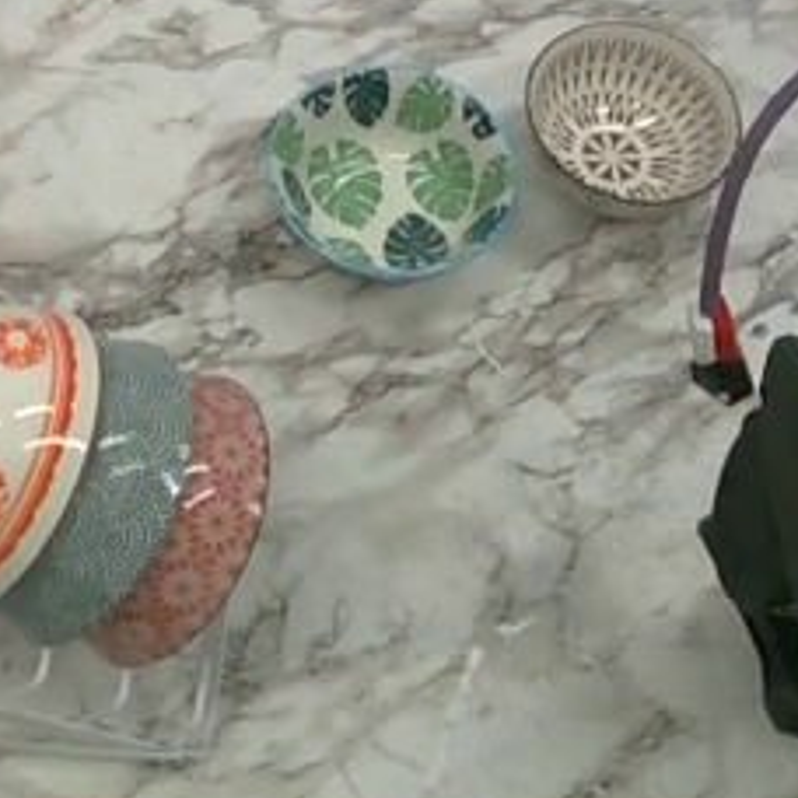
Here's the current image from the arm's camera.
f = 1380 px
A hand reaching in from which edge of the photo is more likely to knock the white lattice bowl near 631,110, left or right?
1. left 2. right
2. right
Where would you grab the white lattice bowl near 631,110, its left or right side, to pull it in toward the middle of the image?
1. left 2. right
1. left
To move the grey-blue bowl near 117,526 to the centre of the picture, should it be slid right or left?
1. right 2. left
1. right
